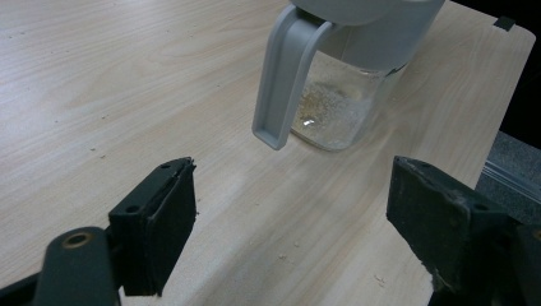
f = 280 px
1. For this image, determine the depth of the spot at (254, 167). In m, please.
0.181 meters
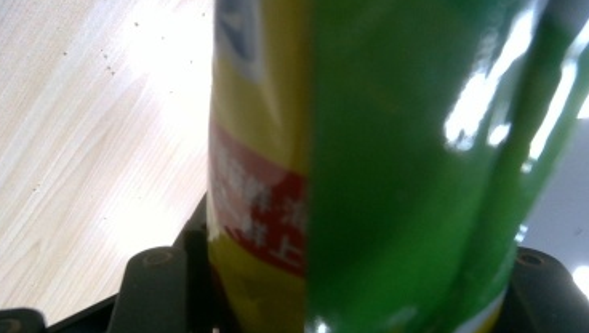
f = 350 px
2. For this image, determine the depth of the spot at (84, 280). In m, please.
0.299 meters
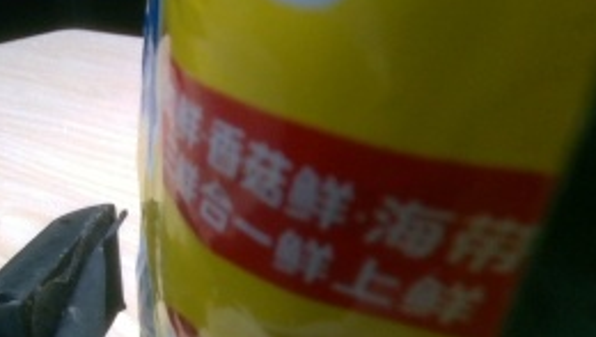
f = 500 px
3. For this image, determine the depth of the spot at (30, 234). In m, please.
0.231 meters
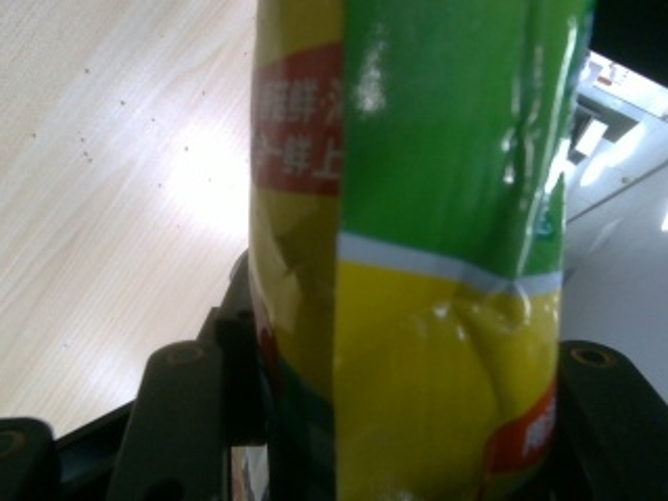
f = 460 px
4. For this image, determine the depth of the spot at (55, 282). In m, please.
0.241 meters
